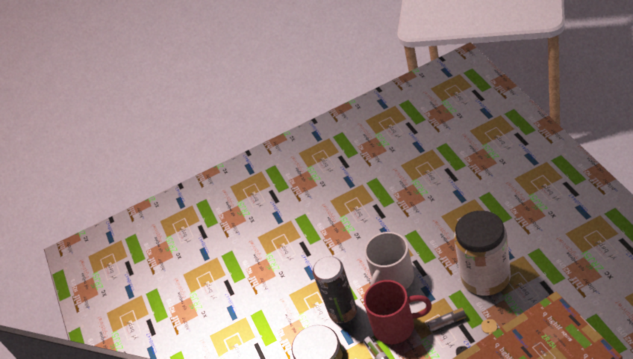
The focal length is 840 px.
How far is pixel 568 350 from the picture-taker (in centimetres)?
128.1

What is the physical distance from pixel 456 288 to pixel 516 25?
976 mm

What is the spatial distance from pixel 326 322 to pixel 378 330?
0.12 metres

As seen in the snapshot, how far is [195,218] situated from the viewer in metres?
1.73

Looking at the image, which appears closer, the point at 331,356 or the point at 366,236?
the point at 331,356

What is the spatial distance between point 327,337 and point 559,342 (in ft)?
1.25

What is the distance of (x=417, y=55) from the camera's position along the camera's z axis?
2917mm

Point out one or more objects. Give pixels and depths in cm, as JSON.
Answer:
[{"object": "jar", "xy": [482, 253], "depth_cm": 136.7}, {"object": "mug", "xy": [387, 254], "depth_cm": 153.6}, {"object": "key", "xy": [489, 326], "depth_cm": 141.1}, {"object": "battery", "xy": [446, 319], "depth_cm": 142.2}]

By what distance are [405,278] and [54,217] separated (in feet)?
5.44

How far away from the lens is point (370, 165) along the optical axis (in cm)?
172.3

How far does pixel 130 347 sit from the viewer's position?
155.1cm

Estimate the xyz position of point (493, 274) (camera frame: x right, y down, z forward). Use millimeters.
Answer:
(296, 160, 1407)

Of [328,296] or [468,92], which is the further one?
[468,92]

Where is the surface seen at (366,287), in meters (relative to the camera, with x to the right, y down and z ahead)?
(0.090, 0.196, 1.523)

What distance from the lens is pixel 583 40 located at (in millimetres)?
2784

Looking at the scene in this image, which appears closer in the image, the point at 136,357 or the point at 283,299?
the point at 136,357

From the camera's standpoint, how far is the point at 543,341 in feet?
4.27

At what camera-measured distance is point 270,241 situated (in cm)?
164.7
